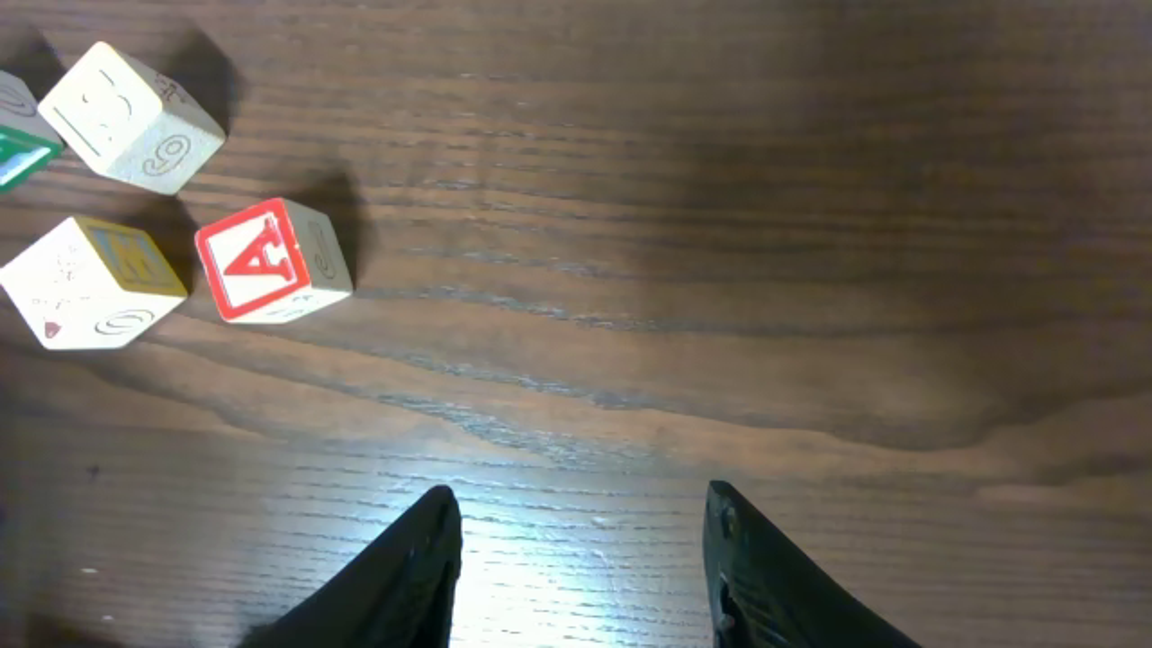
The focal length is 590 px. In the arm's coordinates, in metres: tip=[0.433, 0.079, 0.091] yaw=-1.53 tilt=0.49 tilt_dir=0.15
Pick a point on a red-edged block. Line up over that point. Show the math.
Red-edged block: at (270, 251)
Going straight down, the gripper lands at: (588, 445)
Gap right in the image ≈ -0.094 m
Gap up in the image ≈ 0.060 m
Image right, in the arm's axes = (cos(yaw), sin(yaw)) = (cos(-1.53), sin(-1.53)) = (0.041, -0.999)
Image up, in the arm's axes = (-sin(yaw), cos(yaw)) = (0.999, 0.041)
Move = gap right × image right + gap up × image up = -0.094 × (0.041, -0.999) + 0.060 × (0.999, 0.041) = (0.056, 0.096) m
Target = tip + move = (0.433, 0.079) + (0.056, 0.096) = (0.489, 0.175) m
Length of the move = √(0.056² + 0.096²) = 0.111 m
Already lined up (within 0.02 m)? 0.111 ≥ 0.02, so no
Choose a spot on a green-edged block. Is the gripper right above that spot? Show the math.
Green-edged block: at (29, 152)
Going straight down, the gripper lands at: (588, 445)
Gap right in the image ≈ -0.194 m
Gap up in the image ≈ 0.099 m
Image right, in the arm's axes = (cos(yaw), sin(yaw)) = (cos(-1.53), sin(-1.53)) = (0.041, -0.999)
Image up, in the arm's axes = (-sin(yaw), cos(yaw)) = (0.999, 0.041)
Move = gap right × image right + gap up × image up = -0.194 × (0.041, -0.999) + 0.099 × (0.999, 0.041) = (0.091, 0.198) m
Target = tip + move = (0.433, 0.079) + (0.091, 0.198) = (0.524, 0.277) m
Length of the move = √(0.091² + 0.198²) = 0.218 m
Lined up (within 0.02 m)? 0.218 ≥ 0.02, so no
